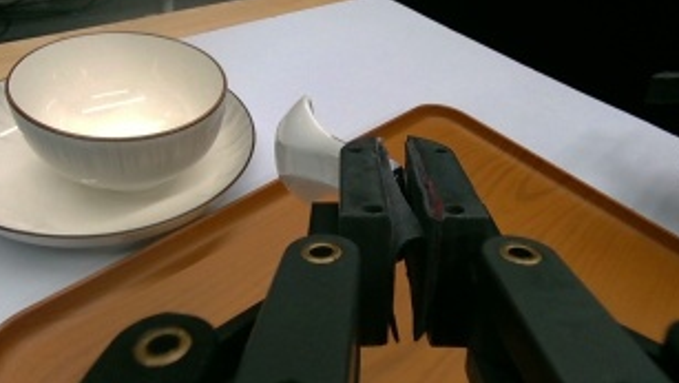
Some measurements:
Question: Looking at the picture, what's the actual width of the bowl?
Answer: 11.0 centimetres

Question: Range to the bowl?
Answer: 30.7 centimetres

